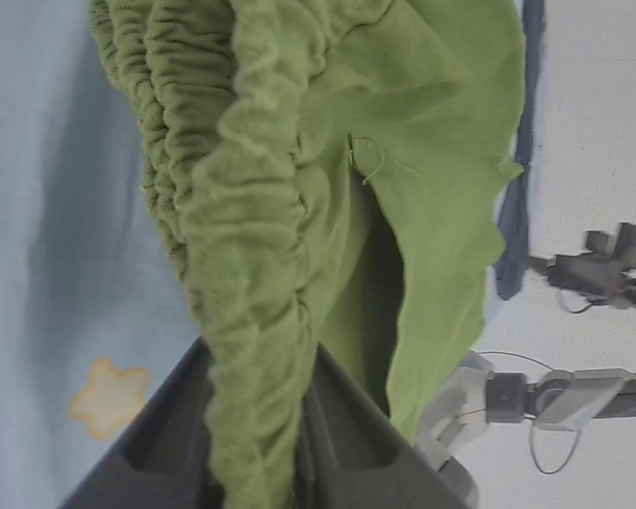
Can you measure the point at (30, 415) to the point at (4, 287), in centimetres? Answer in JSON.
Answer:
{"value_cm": 5.0}
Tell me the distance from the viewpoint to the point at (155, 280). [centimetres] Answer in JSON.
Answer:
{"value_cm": 12.4}
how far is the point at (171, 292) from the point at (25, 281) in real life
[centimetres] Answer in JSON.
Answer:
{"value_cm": 5.3}
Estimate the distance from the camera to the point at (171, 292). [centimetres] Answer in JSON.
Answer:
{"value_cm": 13.1}
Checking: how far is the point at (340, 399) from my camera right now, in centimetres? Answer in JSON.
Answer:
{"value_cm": 7.6}
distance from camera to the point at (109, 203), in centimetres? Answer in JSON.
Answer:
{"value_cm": 10.2}
